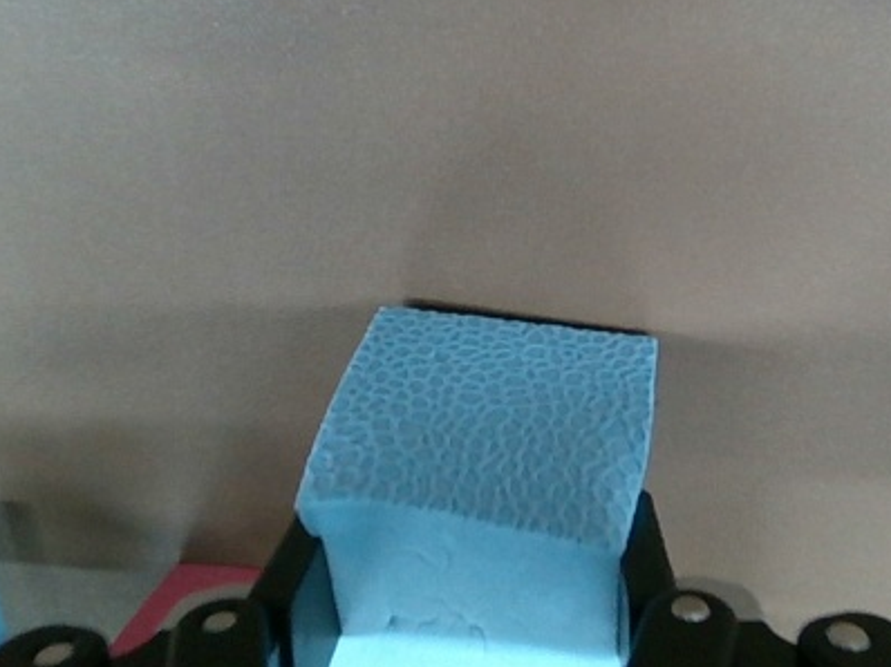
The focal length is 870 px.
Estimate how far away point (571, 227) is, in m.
0.18
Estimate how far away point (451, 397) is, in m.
0.16
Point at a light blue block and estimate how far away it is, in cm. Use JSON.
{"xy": [475, 466], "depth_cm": 14.7}
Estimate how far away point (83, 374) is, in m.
0.21
